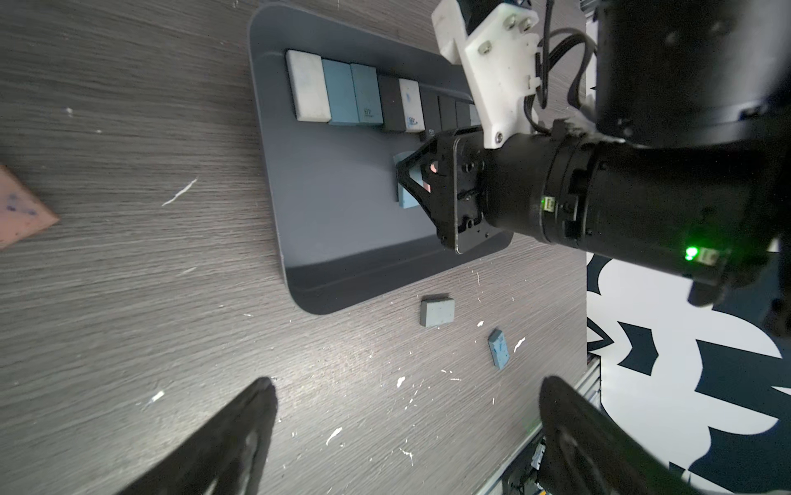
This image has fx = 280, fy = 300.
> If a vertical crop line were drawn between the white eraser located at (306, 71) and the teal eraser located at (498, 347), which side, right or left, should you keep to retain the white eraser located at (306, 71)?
Left.
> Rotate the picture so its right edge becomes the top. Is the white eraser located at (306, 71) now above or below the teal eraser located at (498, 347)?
Below.
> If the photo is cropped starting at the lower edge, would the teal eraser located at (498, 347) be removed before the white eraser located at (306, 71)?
Yes.
